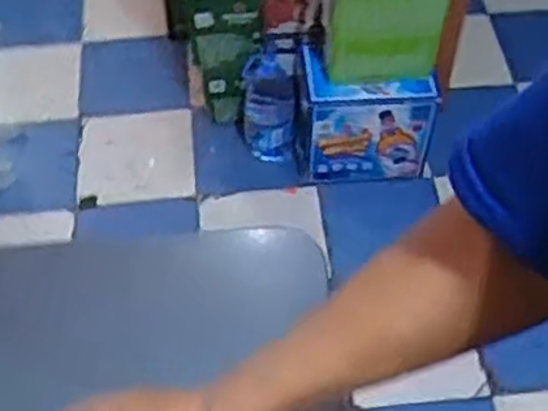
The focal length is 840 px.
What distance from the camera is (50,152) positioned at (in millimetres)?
1767

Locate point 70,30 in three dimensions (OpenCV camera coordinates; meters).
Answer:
(-0.517, -0.445, 2.161)

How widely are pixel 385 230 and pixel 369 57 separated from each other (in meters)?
0.374

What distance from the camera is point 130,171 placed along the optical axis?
1792 mm

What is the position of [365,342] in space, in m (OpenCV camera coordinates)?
(0.052, 0.078, 0.471)

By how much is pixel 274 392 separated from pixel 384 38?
1.114 metres

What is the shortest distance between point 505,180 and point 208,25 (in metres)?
1.310

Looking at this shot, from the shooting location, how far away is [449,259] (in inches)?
17.77

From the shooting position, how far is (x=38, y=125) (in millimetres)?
1821

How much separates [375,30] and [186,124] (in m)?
0.535

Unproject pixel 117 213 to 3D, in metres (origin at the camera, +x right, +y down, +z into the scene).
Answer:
(-0.311, 0.018, 1.679)

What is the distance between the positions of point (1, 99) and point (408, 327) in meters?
1.582

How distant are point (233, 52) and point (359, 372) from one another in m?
1.283

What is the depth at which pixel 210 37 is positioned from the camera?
1667mm

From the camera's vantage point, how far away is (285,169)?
177.0 cm

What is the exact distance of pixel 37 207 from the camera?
168.0 centimetres

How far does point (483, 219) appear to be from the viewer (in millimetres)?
408

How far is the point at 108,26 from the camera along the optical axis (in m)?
2.174
